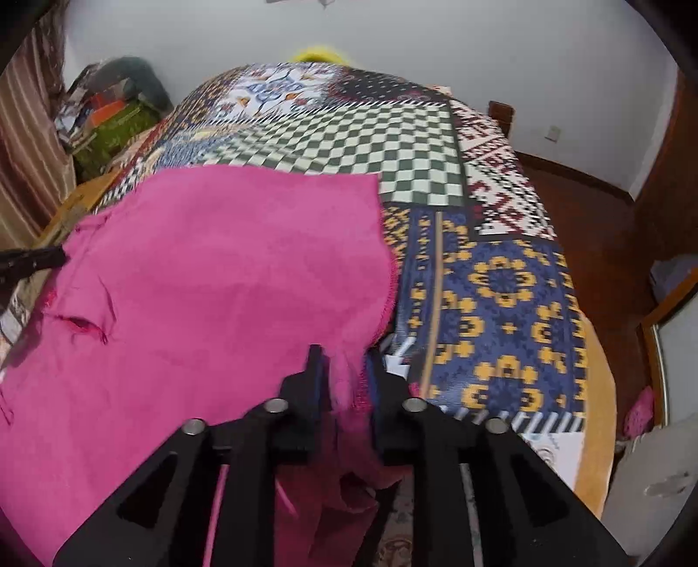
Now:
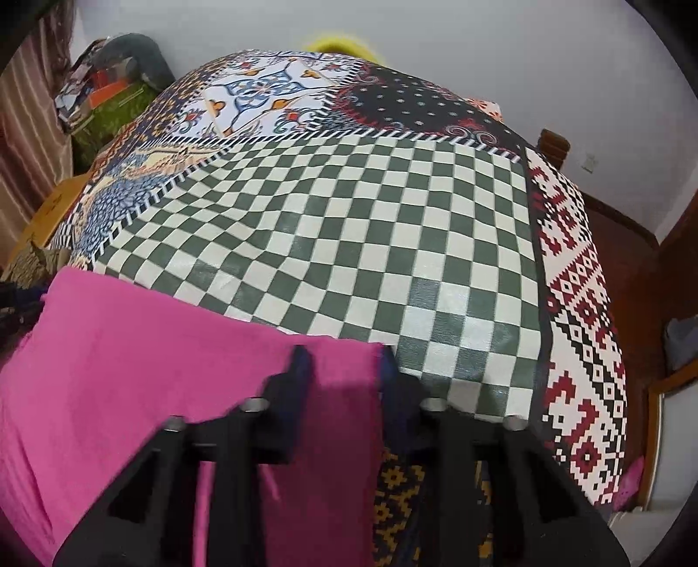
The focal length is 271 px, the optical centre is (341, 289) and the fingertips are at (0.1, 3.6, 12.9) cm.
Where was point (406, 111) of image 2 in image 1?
[374, 91]
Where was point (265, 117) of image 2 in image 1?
[282, 105]
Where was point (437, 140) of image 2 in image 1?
[393, 103]
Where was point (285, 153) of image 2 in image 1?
[302, 120]
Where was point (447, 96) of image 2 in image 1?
[399, 81]
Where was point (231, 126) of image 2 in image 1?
[259, 111]
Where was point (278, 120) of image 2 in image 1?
[292, 105]
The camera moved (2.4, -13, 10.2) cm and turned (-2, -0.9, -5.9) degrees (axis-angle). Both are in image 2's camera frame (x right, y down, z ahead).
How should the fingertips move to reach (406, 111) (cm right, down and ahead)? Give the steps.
Same point in image 1: (374, 91)
Lens distortion: too large to triangulate
Depth by eye ≈ 20.1 cm
Right of the camera ≈ 6.0 cm
Down from the camera ≈ -16.2 cm
From the fingertips = (right, down, depth) − fingertips = (6.0, -16.2, 20.1) − (0.1, 3.6, 12.9) = (5.9, -19.8, 7.2) cm
Between the fingers? no
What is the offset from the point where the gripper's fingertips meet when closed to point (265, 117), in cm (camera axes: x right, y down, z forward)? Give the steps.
Same point in image 1: (282, 105)
Lens distortion: too large to triangulate
Depth by eye ≈ 23.5 cm
Right of the camera ≈ -8.0 cm
Down from the camera ≈ -18.1 cm
From the fingertips = (right, down, depth) − fingertips = (-8.0, -18.1, 23.5) − (0.1, 3.6, 12.9) = (-8.1, -21.7, 10.6) cm
Between the fingers? no
